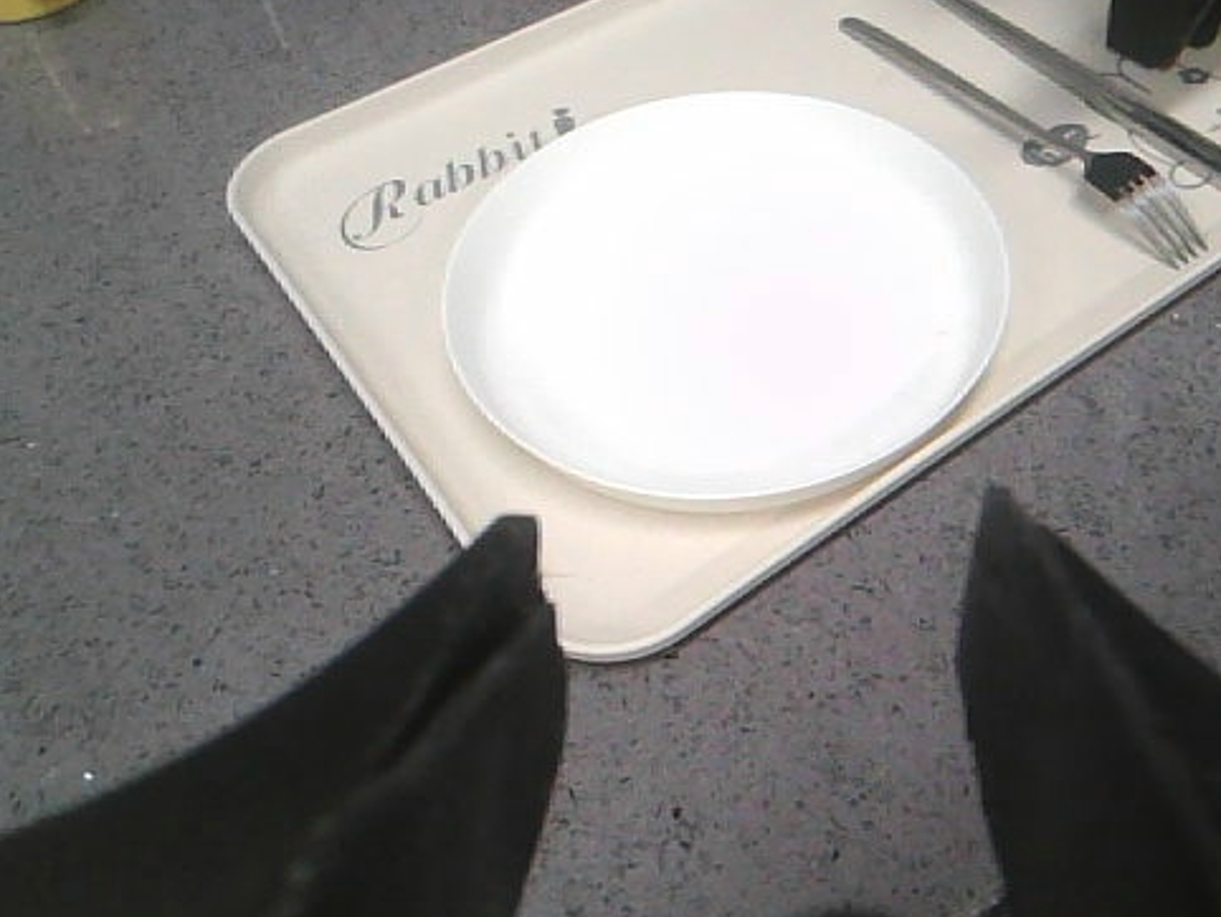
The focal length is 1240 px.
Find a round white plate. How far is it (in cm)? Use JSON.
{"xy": [728, 297], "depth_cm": 41.3}
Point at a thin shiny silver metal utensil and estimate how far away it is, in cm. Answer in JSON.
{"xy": [1110, 97], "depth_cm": 47.7}
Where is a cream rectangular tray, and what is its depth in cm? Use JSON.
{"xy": [355, 198], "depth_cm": 46.0}
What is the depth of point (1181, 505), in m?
0.357
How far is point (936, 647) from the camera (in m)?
0.331
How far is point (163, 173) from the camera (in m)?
0.478
